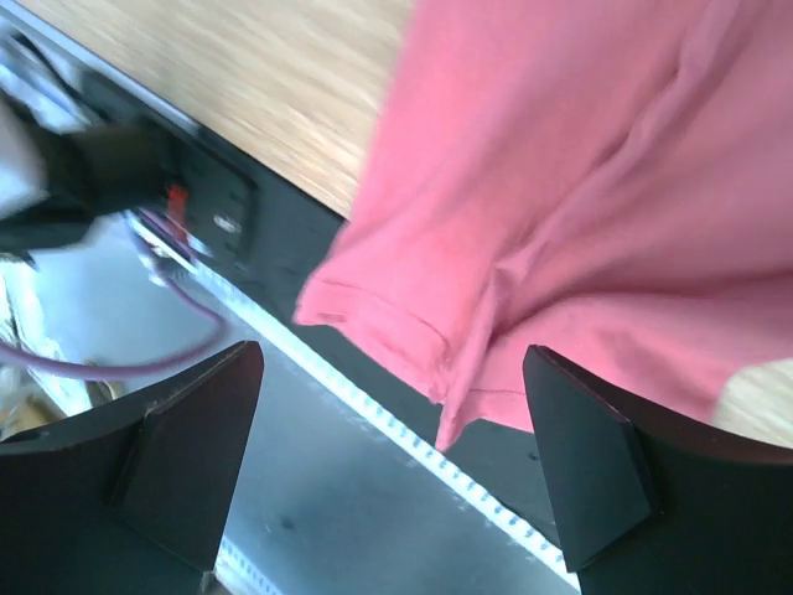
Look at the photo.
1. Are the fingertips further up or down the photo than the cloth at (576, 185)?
Down.
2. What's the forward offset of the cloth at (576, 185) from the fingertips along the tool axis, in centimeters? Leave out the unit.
8.7
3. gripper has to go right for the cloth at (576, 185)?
Yes.
